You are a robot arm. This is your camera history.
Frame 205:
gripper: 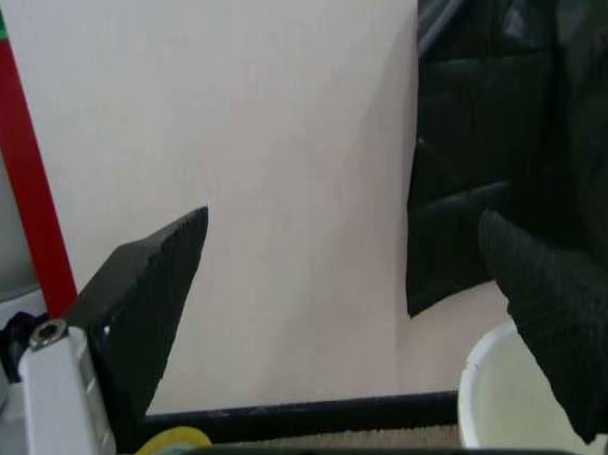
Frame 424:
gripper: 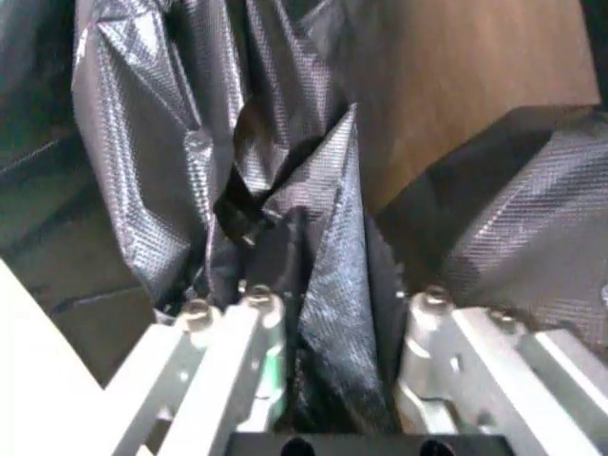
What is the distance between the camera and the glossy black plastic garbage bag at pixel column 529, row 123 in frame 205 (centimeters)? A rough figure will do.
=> 38
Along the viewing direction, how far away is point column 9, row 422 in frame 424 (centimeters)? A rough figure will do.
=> 23
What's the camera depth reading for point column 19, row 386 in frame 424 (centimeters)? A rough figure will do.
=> 23
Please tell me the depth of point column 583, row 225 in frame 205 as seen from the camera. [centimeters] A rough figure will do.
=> 43
